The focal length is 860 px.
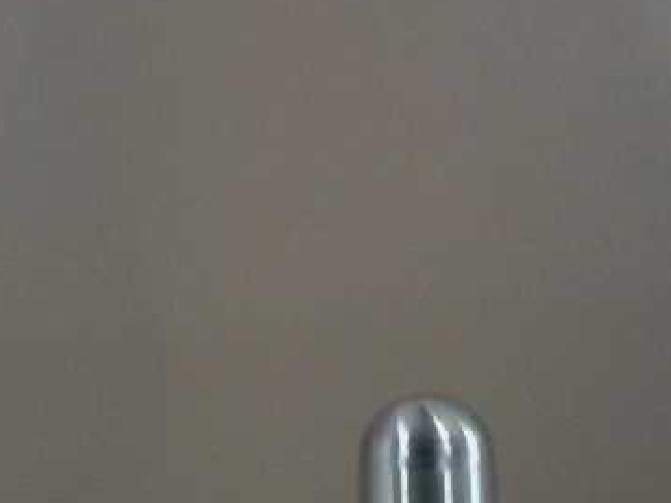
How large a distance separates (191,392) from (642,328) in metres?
0.162

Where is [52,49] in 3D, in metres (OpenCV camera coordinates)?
(-0.112, -0.080, 0.349)

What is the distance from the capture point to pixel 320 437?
300mm

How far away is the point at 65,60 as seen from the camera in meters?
0.347

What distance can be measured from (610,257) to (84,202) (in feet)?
0.648

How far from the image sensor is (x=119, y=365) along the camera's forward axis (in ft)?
1.026

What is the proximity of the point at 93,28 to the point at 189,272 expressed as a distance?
110 millimetres

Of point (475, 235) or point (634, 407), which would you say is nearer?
point (634, 407)

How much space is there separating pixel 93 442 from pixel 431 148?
0.163 m

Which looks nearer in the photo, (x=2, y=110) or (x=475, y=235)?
(x=475, y=235)

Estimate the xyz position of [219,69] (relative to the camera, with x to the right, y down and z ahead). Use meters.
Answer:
(-0.045, -0.071, 0.341)

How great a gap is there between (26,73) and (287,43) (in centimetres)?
10.4

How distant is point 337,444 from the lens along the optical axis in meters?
0.299

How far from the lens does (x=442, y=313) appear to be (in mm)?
309

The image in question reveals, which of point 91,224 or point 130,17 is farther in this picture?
point 130,17

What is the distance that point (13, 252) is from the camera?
0.327 metres

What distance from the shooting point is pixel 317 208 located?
12.71 inches

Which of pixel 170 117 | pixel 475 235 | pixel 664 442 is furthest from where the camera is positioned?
pixel 170 117

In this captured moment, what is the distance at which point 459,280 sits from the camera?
0.311 meters

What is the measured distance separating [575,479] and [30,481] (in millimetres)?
189

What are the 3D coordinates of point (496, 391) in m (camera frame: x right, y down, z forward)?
(0.057, 0.049, 0.300)

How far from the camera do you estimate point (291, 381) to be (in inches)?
12.05

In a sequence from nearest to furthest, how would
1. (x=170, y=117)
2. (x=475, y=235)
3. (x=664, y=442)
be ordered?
(x=664, y=442) < (x=475, y=235) < (x=170, y=117)
